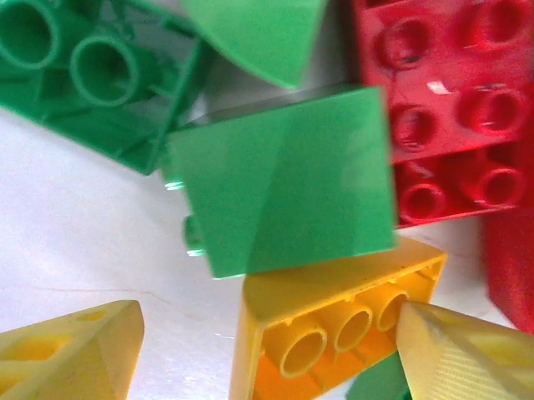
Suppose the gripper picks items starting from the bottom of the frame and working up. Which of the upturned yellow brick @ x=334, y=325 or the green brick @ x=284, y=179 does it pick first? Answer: The upturned yellow brick
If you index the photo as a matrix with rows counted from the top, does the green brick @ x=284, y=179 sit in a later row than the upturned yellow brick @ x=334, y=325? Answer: No
